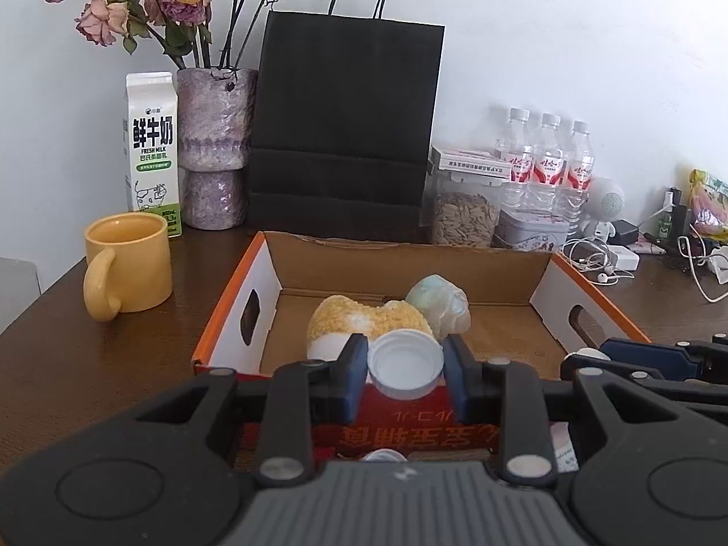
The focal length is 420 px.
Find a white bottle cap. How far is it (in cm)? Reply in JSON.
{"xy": [404, 359], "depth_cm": 14.6}
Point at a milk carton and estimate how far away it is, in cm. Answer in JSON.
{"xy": [149, 127], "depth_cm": 46.7}
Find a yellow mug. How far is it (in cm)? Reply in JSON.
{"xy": [127, 247], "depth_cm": 33.2}
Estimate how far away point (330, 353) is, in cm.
27.9
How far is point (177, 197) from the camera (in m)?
0.529
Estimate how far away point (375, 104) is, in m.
0.555
